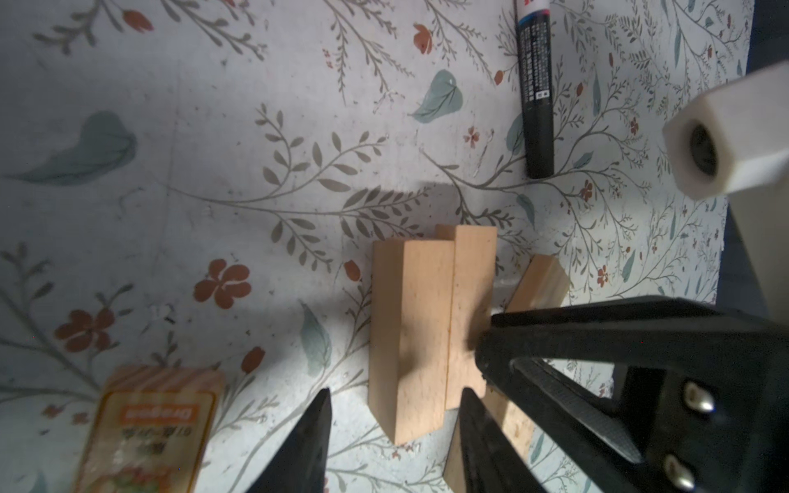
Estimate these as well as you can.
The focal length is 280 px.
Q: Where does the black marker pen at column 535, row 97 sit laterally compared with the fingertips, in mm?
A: right by 82mm
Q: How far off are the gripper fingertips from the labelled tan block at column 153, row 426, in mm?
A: 71mm
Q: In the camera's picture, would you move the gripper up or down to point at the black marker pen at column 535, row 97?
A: up
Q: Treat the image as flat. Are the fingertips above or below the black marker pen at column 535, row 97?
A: below
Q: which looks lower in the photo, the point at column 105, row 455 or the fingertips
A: the point at column 105, row 455
